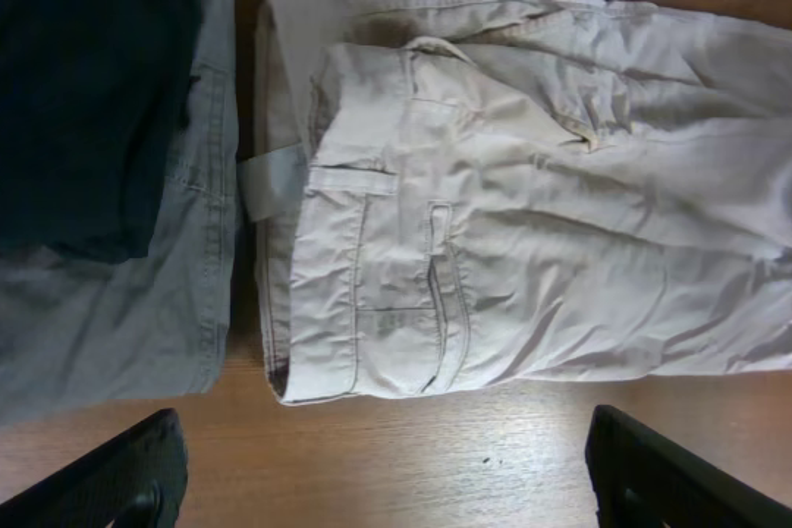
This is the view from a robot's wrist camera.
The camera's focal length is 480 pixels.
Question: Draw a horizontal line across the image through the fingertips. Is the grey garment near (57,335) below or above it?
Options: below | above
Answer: above

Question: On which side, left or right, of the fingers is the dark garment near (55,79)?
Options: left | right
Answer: left

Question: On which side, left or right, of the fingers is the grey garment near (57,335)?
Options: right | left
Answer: left

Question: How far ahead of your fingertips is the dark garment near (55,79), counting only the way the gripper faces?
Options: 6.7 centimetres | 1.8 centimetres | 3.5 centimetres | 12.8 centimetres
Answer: 12.8 centimetres

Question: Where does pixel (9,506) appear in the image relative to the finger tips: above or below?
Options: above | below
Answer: below

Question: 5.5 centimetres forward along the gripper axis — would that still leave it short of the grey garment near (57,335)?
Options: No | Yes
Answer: Yes

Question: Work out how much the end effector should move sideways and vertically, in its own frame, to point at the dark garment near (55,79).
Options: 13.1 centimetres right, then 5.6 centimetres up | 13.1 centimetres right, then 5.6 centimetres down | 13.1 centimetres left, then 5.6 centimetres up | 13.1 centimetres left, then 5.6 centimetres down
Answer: 13.1 centimetres left, then 5.6 centimetres up

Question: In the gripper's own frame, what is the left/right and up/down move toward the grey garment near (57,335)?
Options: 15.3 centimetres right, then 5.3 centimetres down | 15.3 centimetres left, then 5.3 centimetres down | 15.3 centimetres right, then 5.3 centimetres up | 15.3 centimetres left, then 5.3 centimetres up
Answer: 15.3 centimetres left, then 5.3 centimetres down

